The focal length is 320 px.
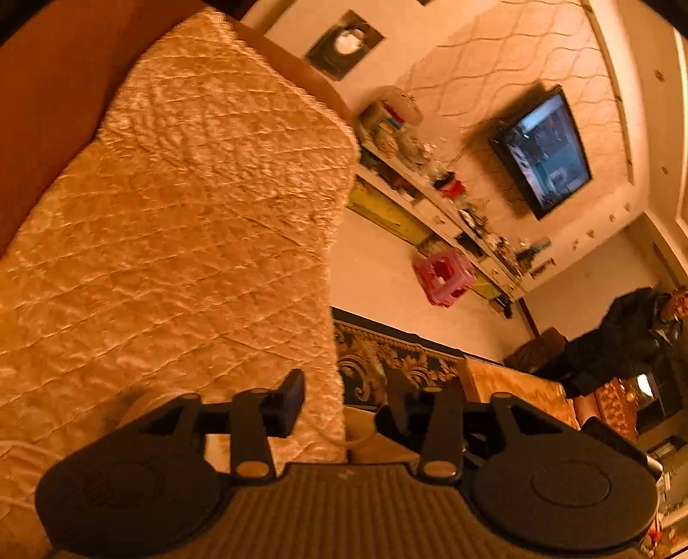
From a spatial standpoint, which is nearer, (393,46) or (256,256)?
(256,256)

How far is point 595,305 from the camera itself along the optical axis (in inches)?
121.73

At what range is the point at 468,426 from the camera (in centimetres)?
8.7

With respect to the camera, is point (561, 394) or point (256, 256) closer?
point (256, 256)

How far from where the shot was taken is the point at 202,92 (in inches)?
16.82

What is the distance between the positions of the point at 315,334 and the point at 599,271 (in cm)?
419.0

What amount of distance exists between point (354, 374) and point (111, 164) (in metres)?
0.98

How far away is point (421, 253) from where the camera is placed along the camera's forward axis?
2.21 metres

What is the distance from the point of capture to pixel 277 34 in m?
1.10

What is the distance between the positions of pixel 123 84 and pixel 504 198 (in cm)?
259.8

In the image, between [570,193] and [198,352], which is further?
[570,193]

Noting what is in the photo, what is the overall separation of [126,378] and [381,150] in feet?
5.17

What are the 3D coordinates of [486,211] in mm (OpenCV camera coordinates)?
(1137, -721, 2370)

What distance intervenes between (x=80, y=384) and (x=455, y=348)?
74.69 inches

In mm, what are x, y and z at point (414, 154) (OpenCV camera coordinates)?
(387, -830, 1668)

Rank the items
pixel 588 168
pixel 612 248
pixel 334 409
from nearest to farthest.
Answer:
pixel 334 409
pixel 588 168
pixel 612 248

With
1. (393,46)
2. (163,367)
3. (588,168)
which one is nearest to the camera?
(163,367)

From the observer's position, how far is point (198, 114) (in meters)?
0.44

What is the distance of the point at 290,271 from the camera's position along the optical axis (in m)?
0.53

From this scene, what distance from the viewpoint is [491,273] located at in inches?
101.10

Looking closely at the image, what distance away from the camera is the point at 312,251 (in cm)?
60.4

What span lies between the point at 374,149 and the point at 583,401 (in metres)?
2.65

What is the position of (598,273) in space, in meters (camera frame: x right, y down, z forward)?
(3.195, -0.334, 3.117)
